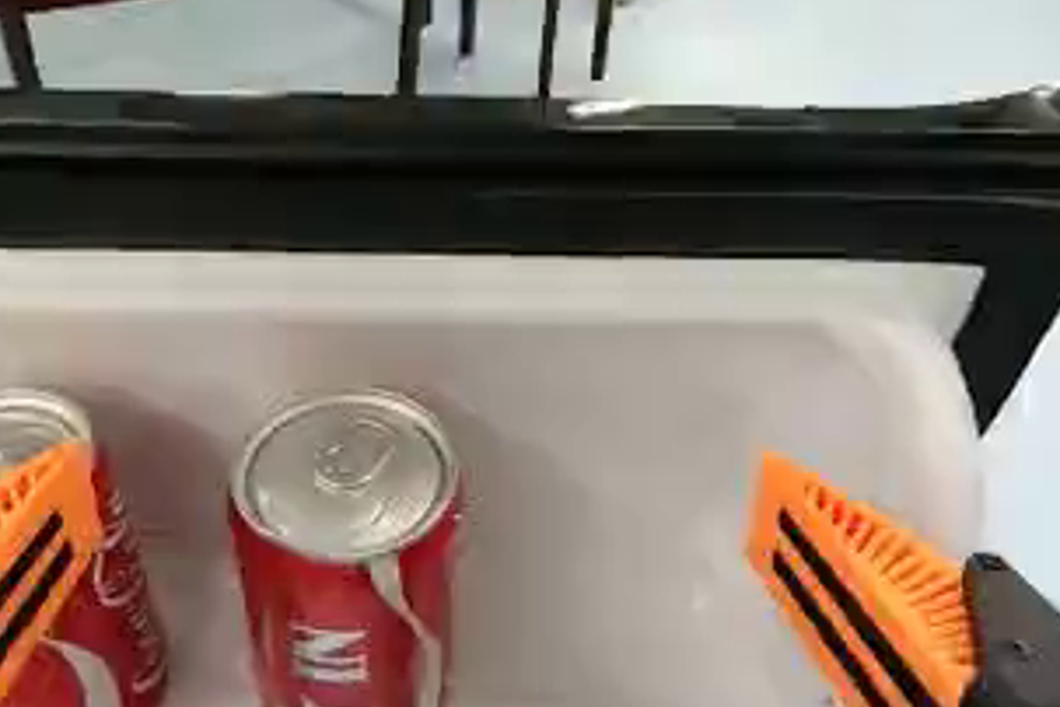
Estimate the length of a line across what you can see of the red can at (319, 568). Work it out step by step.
Actual span ≈ 4.9 cm
Edge pixels: (239, 568), (449, 568)
Span in pixels = 449 - 239 = 210 px
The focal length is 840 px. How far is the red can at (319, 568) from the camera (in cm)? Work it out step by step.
Depth = focal length × actual span / span in pixels = 840 × 4.9 / 210 = 19.6 cm
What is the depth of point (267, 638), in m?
0.202
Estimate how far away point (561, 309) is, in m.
0.196
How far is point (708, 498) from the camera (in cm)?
23.2
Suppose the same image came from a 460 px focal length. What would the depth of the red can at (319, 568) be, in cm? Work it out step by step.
Depth = focal length × actual span / span in pixels = 460 × 4.9 / 210 = 10.7 cm
